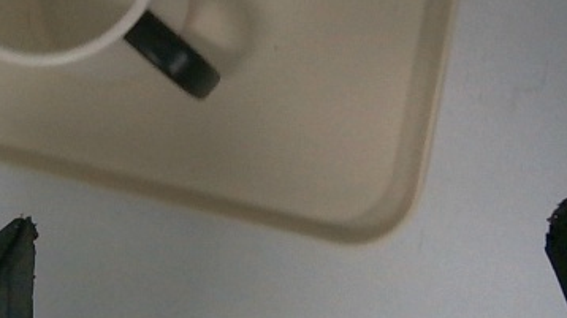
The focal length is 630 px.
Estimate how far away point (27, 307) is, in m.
0.096
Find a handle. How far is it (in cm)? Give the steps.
Pixel: (149, 34)
Opposite edges: (136, 24), (211, 89)
Size in the image = √((211 - 136)² + (89 - 24)²) = 99 px
Physical size ≈ 4.2 cm
Distance from the camera = focal length × physical size / size in the image = 630 × 4.2 / 99 = 26.7 cm
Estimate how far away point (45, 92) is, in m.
0.327
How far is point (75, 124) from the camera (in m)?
0.324
